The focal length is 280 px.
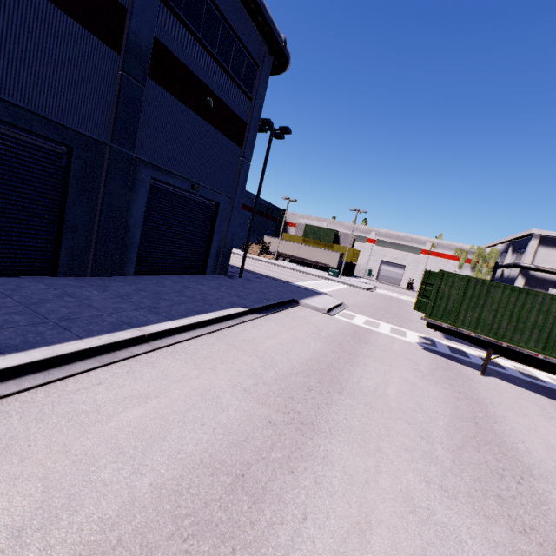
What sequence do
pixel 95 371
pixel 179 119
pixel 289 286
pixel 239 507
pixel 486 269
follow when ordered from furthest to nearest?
pixel 486 269
pixel 289 286
pixel 179 119
pixel 95 371
pixel 239 507

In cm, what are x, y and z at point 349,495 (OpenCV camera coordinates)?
(99, 302, 386)

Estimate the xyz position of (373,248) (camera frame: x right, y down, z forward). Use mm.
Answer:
(20756, -6540, 60656)

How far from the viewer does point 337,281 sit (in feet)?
117

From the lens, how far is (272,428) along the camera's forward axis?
485 cm

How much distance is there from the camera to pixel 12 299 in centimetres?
695

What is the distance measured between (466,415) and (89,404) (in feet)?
27.6

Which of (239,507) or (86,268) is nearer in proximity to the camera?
(239,507)

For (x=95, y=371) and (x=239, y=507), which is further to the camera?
(x=95, y=371)

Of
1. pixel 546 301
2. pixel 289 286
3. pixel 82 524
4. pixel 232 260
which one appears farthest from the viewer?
pixel 232 260

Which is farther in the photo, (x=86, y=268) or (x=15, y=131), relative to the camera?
(x=86, y=268)

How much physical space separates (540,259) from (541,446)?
5956 cm

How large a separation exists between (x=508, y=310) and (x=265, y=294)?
410 inches

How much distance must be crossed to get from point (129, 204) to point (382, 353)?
38.4 ft

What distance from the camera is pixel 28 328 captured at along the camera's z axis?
5.71 metres

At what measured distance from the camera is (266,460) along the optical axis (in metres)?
4.13

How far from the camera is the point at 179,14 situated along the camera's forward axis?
1117 centimetres

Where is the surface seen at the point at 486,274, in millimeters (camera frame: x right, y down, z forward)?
(39082, -734, 52219)

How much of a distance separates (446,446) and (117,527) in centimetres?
576

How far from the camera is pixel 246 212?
5353cm

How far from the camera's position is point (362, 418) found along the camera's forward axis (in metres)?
5.85

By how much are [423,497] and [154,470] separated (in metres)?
3.87

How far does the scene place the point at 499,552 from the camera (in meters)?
3.54
